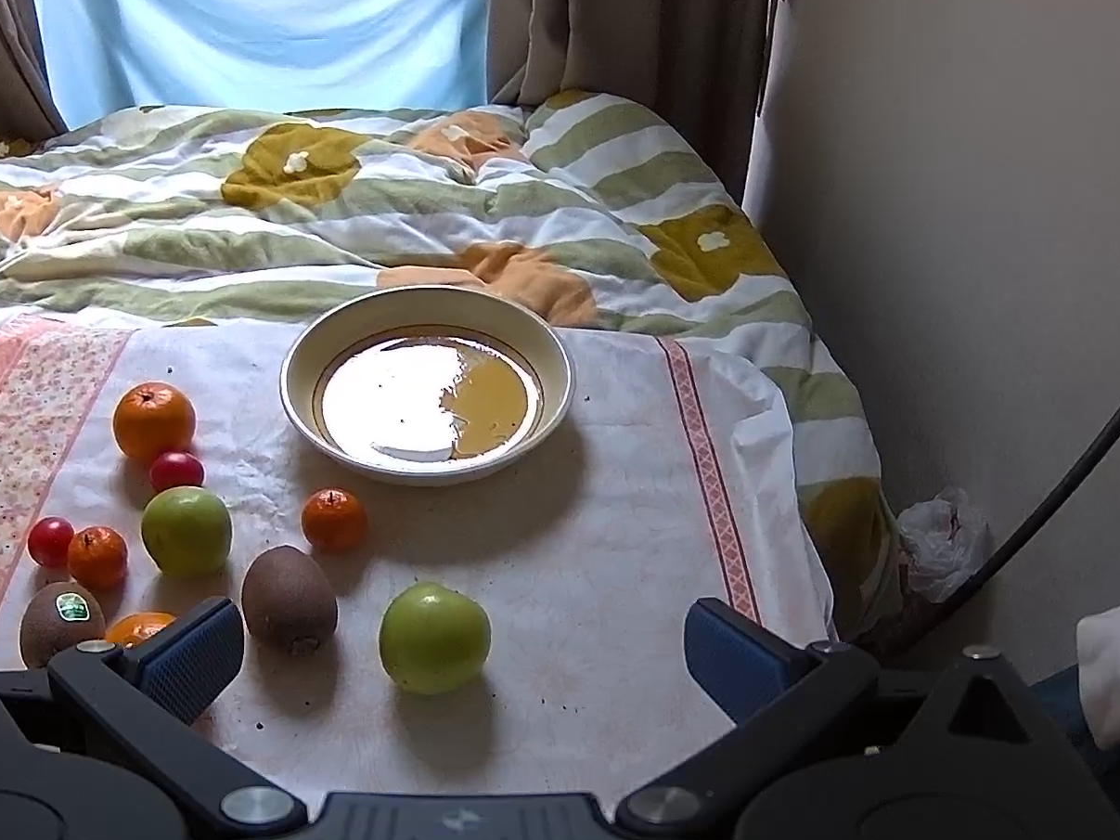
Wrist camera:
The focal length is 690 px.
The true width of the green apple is 5.3 cm.
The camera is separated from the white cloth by 39.1 cm.
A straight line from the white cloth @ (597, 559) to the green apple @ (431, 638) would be 12.7 cm long.
